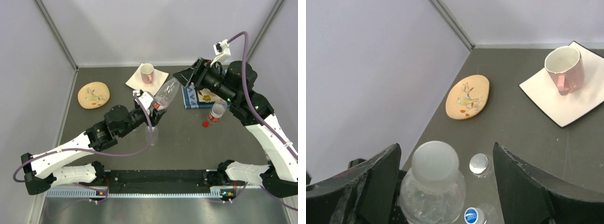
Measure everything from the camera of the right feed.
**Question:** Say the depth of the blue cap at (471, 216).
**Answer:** Maybe 14.3 in.

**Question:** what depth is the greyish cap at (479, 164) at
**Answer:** Roughly 20.0 in.

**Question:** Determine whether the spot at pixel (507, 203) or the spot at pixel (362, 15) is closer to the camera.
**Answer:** Closer: the spot at pixel (507, 203)

